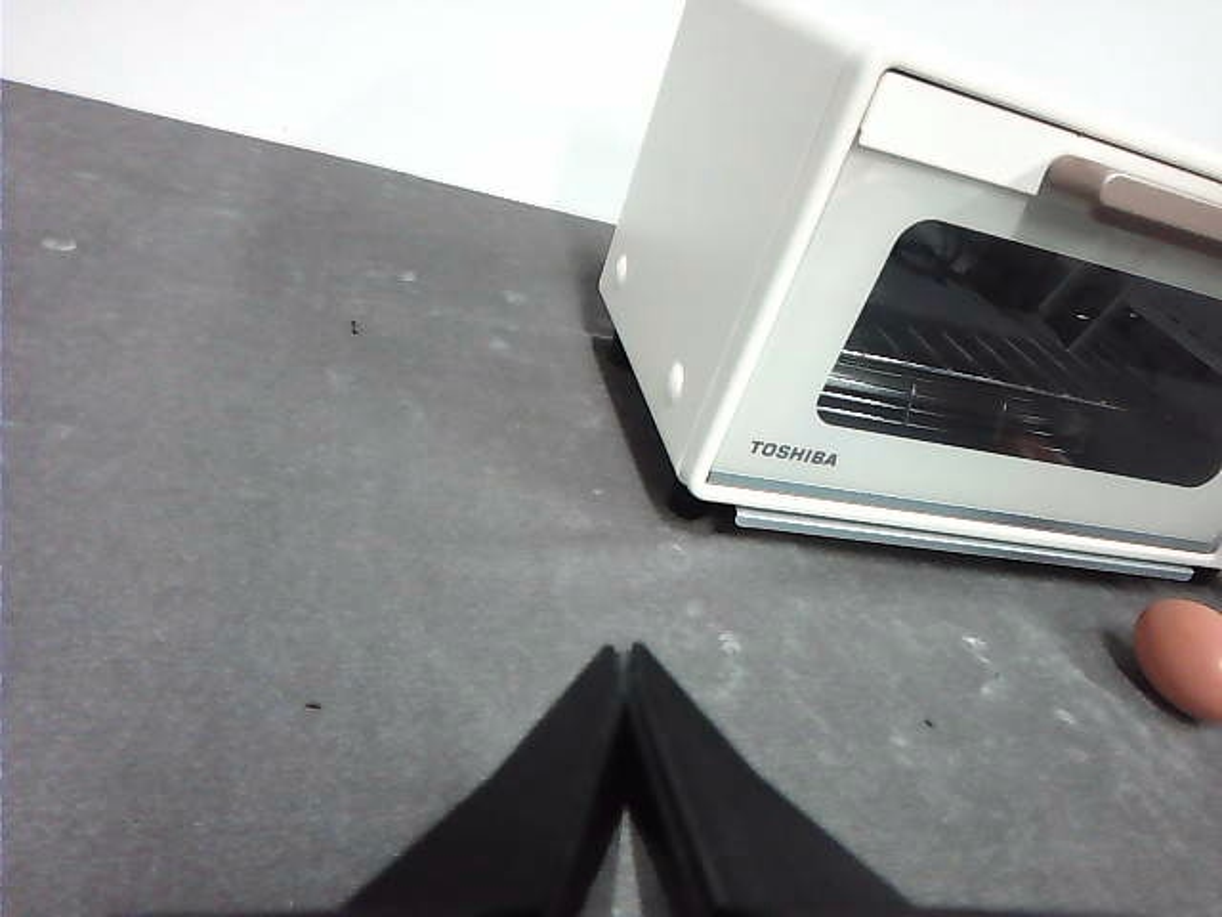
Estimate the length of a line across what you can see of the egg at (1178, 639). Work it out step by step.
Real span ~ 4.9 cm
Edge pixels: (1178, 598), (1178, 705)
Span in the image = 705 - 598 = 107 px
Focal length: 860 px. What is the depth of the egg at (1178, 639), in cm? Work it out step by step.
Depth = focal length * real span / span in the image = 860 * 4.9 / 107 = 39.4 cm
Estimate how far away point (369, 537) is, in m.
0.324
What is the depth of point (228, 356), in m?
0.399
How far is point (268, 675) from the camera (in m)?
0.261
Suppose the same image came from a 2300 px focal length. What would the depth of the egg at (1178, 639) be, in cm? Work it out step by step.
Depth = focal length * real span / span in the image = 2300 * 4.9 / 107 = 105.3 cm
